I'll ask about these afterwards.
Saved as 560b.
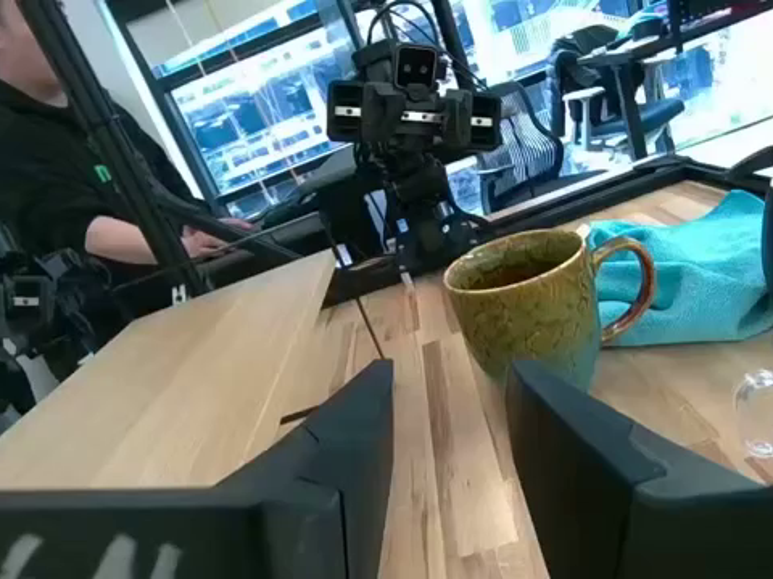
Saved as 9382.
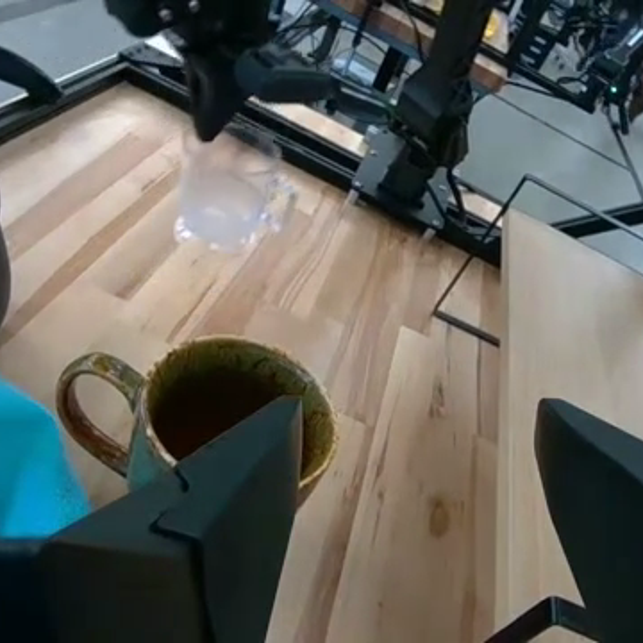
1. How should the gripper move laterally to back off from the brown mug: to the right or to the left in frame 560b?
left
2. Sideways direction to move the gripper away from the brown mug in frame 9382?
right
